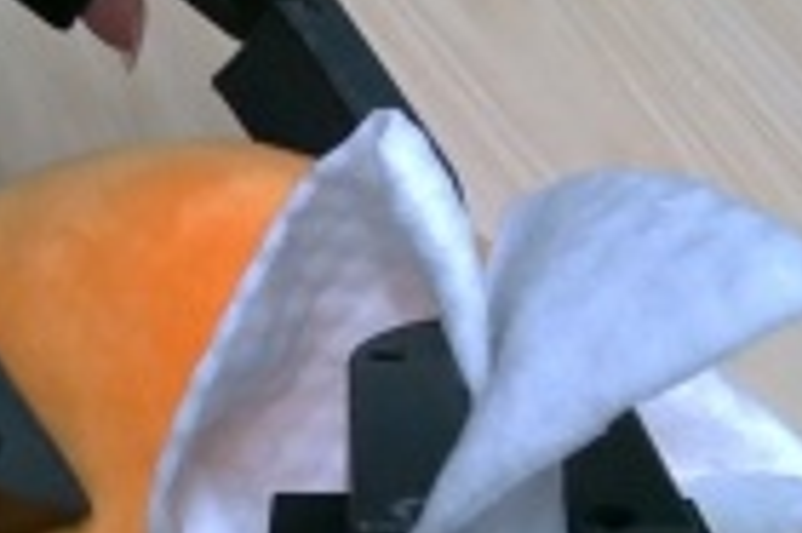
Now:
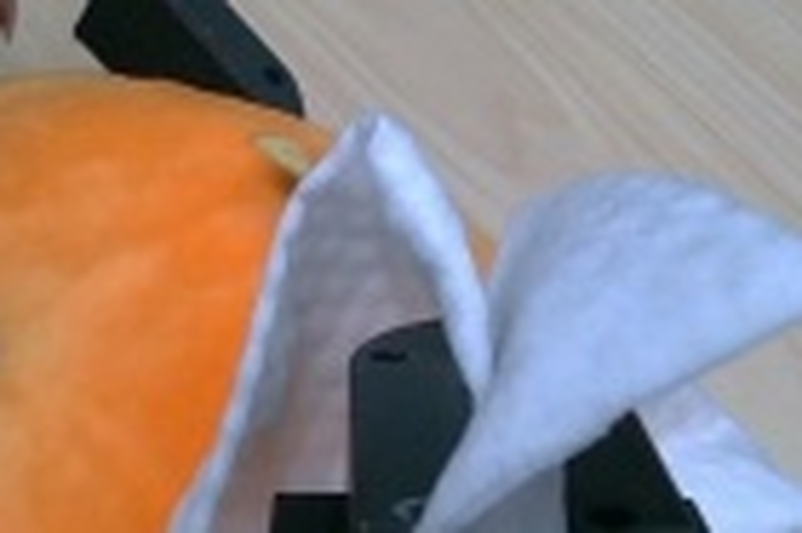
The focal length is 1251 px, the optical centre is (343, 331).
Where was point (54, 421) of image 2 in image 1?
out of view
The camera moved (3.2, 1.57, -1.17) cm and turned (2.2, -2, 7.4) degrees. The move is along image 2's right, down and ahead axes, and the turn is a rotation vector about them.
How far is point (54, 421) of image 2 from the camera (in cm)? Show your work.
In image 1: out of view, so can't triangulate
Depth ≈ 11.7 cm
